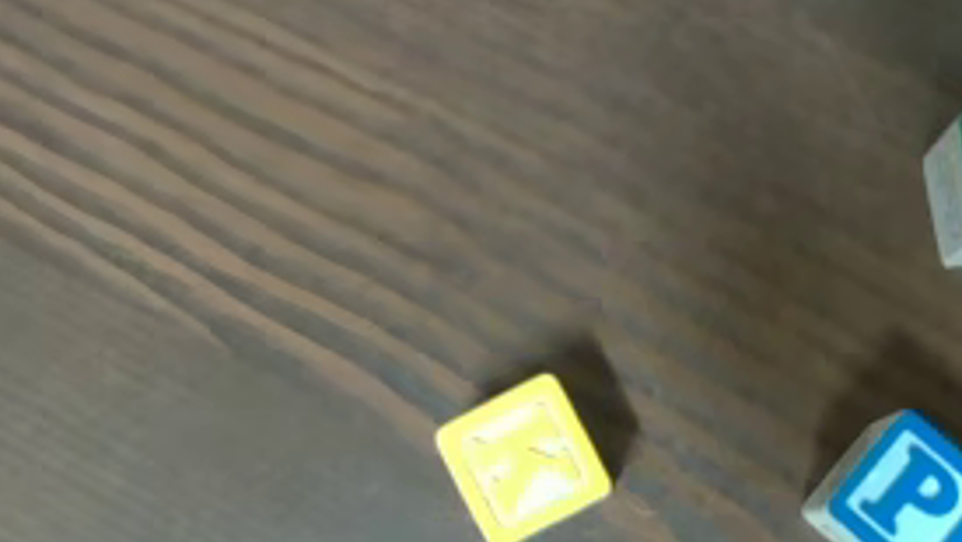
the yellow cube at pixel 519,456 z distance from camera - 0.251 metres
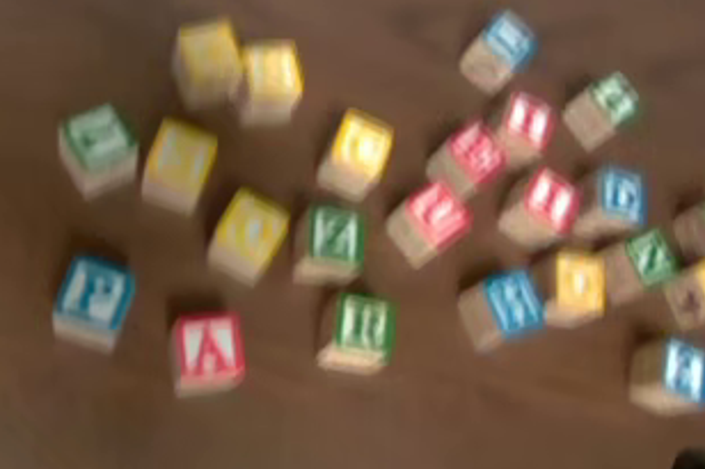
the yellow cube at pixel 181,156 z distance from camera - 0.379 metres
